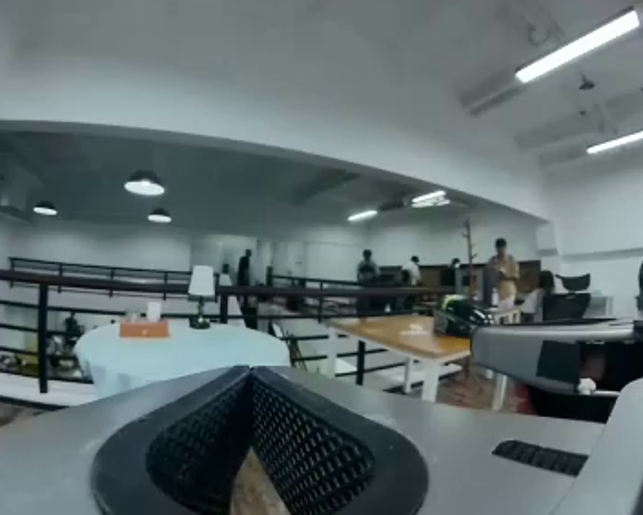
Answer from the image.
Find the distance between the point at (390, 383) and the camera.
[1] 2.61 meters
[2] 0.99 meters
[3] 1.61 meters
1
Find out if the point at (396, 33) is farther than 4 meters from the camera
[1] No
[2] Yes
1
How long would a straight line from the point at (321, 226) to the point at (450, 126) be?
[1] 2.66 meters
[2] 9.55 meters
[3] 18.10 meters
[4] 5.04 meters
4
Please report the distance between the lens and the point at (321, 226).
[1] 8.04 meters
[2] 5.12 meters
1
Relative to the camera, is the point at (50, 115) nearer than the point at (498, 277)?
[1] Yes
[2] No
1
Of the point at (450, 126) and the point at (124, 290), which is a longer way from the camera?
[1] the point at (450, 126)
[2] the point at (124, 290)
1
The point at (396, 33) from the point at (50, 115), distance?
[1] 6.97 meters
[2] 3.46 meters
[3] 1.72 meters
2
